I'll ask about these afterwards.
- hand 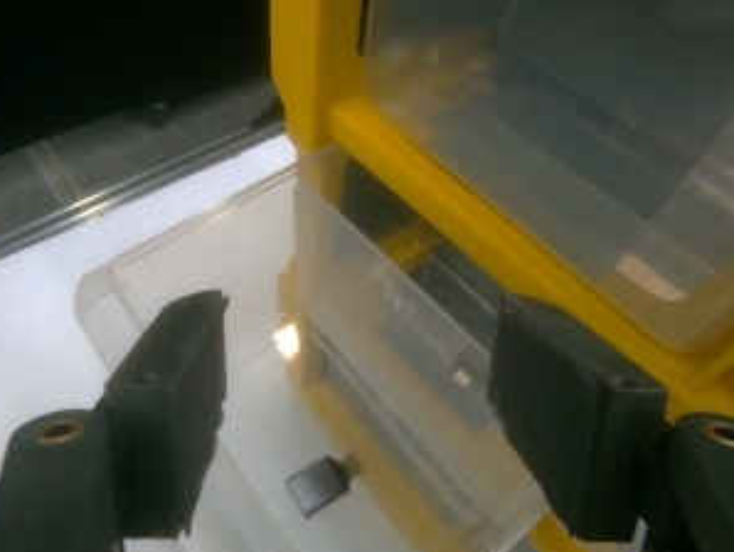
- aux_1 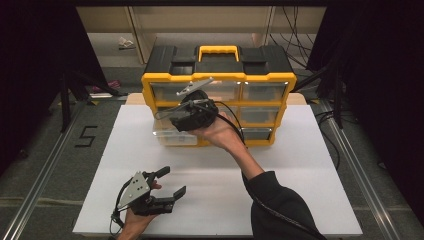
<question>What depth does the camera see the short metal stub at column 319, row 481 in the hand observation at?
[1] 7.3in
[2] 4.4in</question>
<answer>[1] 7.3in</answer>
